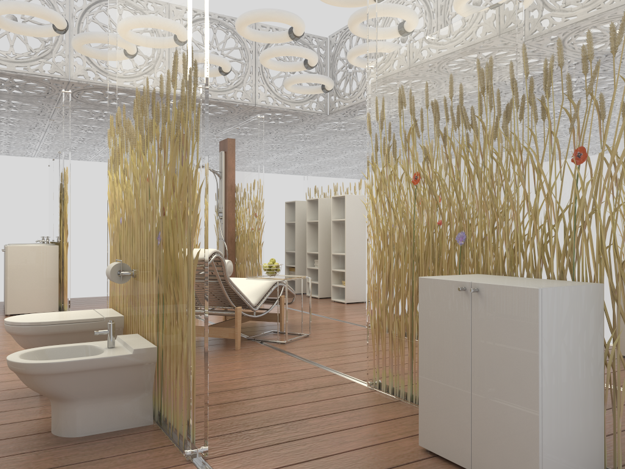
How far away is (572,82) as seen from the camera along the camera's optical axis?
6.81 ft

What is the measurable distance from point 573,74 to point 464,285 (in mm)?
912

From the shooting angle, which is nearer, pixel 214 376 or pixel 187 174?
pixel 187 174

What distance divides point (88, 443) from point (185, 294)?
2.72 ft

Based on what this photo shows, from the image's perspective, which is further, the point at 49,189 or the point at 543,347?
the point at 49,189

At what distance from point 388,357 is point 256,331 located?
2.31 m

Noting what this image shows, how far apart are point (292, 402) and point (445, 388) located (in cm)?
105

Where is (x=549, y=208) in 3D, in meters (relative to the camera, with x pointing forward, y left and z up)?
(2.16, -0.95, 0.10)

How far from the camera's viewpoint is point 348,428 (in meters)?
2.54

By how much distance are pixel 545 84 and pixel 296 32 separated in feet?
12.7

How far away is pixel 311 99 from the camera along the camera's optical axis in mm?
8309

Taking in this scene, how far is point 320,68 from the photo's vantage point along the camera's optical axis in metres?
8.39

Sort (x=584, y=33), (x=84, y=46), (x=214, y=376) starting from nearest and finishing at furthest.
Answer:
(x=584, y=33)
(x=214, y=376)
(x=84, y=46)

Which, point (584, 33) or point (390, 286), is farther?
point (390, 286)

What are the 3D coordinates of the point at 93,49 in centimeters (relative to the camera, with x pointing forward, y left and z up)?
(630, 255, 215)

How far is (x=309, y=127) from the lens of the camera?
932 cm

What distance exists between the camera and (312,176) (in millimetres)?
8731

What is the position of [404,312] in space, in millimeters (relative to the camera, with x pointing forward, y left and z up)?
(2928, -497, -424)

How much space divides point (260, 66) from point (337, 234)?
8.83 feet

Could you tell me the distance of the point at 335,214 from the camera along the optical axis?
7.61 m

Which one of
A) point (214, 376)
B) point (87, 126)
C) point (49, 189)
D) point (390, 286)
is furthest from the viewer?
point (87, 126)

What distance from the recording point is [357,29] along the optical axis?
18.0 ft

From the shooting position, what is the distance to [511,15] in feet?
7.63
